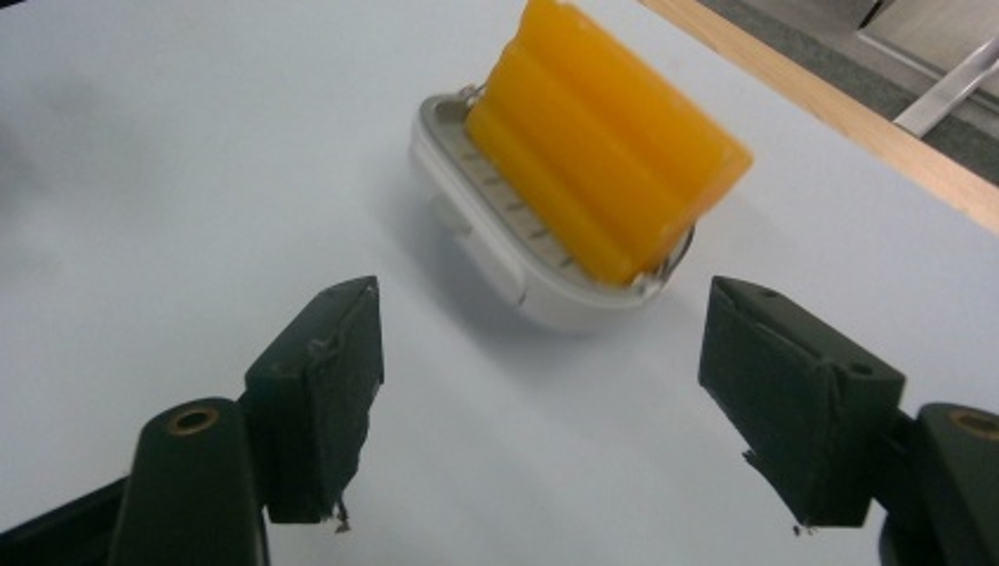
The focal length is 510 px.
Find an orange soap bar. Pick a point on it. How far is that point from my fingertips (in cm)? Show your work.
Where the fingertips would meet: at (539, 312), depth ~ 11.2 cm
Orange soap bar: at (616, 159), depth ~ 19.0 cm
Ahead = object depth - fingertip depth = 19.0 - 11.2 = 7.8 cm
Right of the fingertips ~ 3.5 cm
Down from the fingertips ~ -5.2 cm
Total distance = sqrt(ahead**2 + right**2 + down**2) = sqrt(7.8**2 + 3.5**2 + (-5.2)**2) = 10.0 cm
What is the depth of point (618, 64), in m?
0.186
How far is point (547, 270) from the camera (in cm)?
19.7
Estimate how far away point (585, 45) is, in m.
0.190
